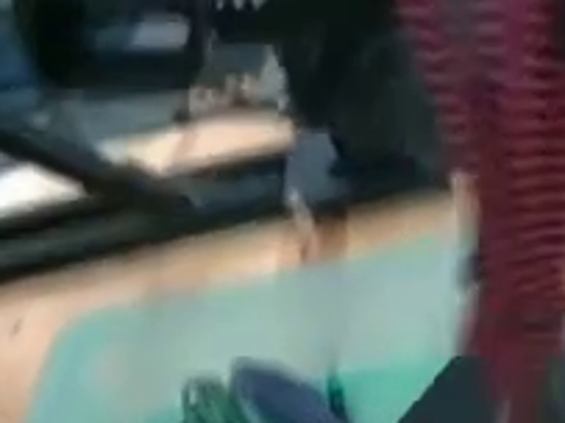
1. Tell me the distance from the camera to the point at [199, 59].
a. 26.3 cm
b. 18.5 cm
b
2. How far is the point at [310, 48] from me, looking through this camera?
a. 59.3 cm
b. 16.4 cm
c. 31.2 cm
b
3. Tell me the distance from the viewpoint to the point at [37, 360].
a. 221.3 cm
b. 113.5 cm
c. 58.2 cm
c
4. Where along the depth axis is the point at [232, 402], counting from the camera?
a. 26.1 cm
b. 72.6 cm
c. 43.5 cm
c
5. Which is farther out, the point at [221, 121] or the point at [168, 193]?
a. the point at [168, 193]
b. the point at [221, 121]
b
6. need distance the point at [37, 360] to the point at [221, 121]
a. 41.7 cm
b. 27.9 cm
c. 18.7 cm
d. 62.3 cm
b
